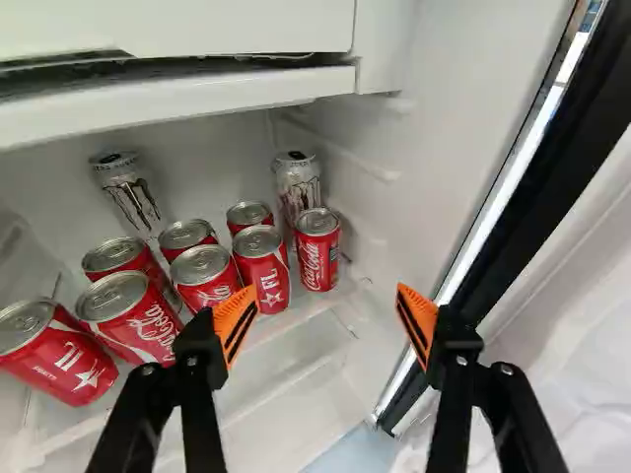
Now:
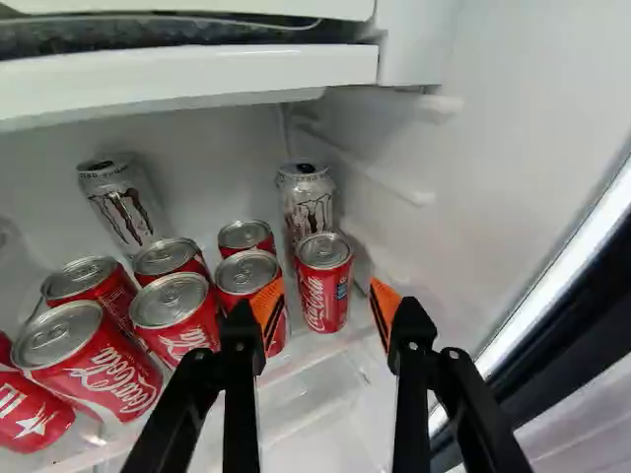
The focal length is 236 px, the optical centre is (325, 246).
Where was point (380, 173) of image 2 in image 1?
[358, 158]
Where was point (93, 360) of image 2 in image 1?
[146, 313]
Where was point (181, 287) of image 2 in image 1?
[208, 255]
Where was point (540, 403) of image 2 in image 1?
[478, 316]
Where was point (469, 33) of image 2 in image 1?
[418, 56]
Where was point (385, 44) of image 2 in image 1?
[360, 65]
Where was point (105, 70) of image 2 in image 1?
[180, 94]
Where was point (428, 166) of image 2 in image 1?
[394, 151]
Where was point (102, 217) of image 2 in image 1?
[113, 205]
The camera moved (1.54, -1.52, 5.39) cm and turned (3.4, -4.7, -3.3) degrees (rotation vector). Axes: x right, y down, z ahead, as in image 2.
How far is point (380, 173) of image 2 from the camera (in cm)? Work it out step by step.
In image 1: (358, 158)
Lens distortion: small
With the camera's turn undone = (358, 158) rotated by (-3.4, 4.7, 3.3) degrees = (382, 175)
Disparity in x = 382 − 380 = 2 px, too small to triangulate
Depth ≈ 20.9 cm
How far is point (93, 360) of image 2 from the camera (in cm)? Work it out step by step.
In image 1: (146, 313)
Lens distortion: too large to triangulate
Depth ≈ 15.2 cm
